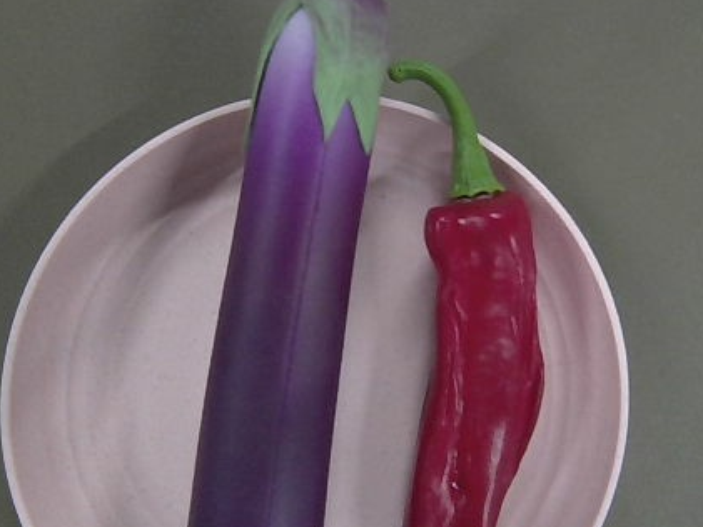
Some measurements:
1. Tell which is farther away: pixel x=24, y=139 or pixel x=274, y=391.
Pixel x=24, y=139
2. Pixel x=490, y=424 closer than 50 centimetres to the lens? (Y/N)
Y
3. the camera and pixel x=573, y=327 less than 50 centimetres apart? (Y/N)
Y
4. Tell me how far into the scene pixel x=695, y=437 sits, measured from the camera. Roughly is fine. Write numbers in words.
Twenty-eight centimetres
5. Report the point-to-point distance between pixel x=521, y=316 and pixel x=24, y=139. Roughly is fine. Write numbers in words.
Eighteen centimetres
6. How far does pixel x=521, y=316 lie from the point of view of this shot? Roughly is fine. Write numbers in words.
Twenty-four centimetres
